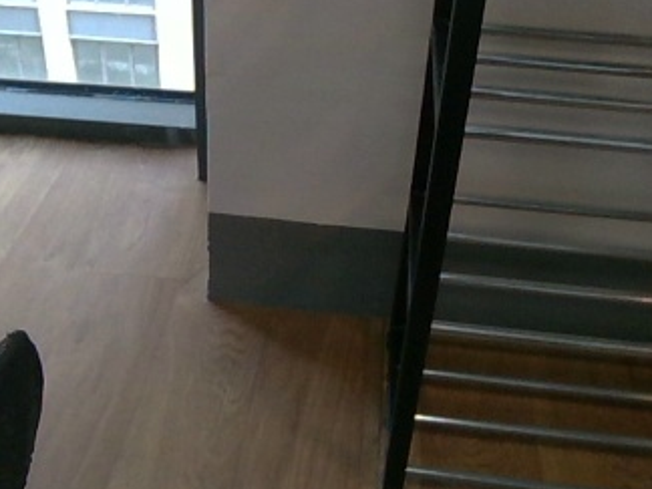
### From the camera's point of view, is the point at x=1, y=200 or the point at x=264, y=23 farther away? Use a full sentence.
Between the point at x=264, y=23 and the point at x=1, y=200, the one lying at greater depth is the point at x=1, y=200.

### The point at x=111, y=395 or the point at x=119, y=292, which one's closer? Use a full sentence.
Between the point at x=119, y=292 and the point at x=111, y=395, the one more in the foreground is the point at x=111, y=395.

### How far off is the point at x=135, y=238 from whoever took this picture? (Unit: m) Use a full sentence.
By my estimate, the point at x=135, y=238 is 1.007 metres from the camera.

